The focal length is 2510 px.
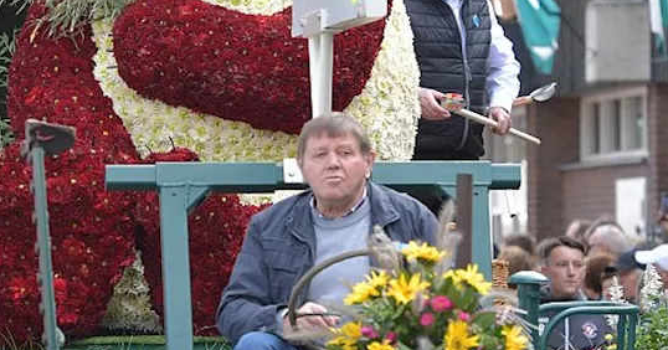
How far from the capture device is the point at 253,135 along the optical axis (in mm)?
11151

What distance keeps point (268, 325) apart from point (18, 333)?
4211mm

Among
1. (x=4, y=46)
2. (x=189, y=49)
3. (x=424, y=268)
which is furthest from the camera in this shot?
(x=4, y=46)

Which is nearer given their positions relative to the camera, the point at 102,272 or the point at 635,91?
the point at 102,272

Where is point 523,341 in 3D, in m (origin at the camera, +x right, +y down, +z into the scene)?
(0.48, 0.42, 6.37)

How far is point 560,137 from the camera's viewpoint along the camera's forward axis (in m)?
33.3

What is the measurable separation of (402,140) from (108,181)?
414 centimetres

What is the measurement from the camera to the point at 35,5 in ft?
37.8

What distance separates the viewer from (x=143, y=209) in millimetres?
10918

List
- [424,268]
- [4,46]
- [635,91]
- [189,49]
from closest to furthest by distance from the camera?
[424,268]
[189,49]
[4,46]
[635,91]

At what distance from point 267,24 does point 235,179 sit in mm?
3466

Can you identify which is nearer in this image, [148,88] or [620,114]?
[148,88]

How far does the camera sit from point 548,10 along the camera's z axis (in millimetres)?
27574

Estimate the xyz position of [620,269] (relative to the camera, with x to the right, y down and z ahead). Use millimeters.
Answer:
(1766, 585, 15617)

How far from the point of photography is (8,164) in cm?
1106

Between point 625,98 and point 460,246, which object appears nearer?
point 460,246

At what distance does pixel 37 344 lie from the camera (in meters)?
11.1

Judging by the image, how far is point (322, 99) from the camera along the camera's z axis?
911 centimetres

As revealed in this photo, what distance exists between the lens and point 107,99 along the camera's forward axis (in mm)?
11225

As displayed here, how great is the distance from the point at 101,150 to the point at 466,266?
4.63 metres

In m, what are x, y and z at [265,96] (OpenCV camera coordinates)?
(-0.30, -0.34, 10.80)

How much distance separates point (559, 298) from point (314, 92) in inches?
144

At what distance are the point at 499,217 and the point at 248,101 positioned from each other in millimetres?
19394
